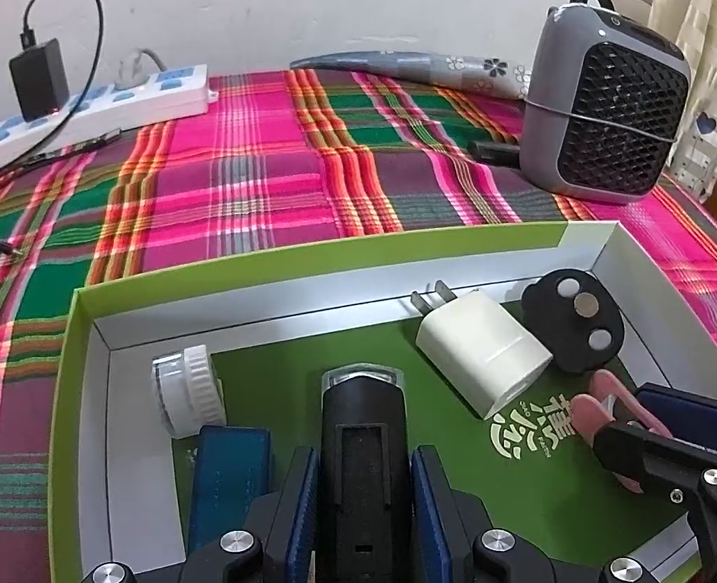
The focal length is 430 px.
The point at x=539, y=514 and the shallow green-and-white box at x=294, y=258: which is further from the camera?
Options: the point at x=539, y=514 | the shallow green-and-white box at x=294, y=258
the shallow green-and-white box at x=294, y=258
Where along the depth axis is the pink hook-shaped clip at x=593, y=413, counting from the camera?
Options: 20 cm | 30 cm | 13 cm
13 cm
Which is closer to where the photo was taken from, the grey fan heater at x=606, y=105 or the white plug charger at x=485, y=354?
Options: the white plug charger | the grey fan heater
the white plug charger
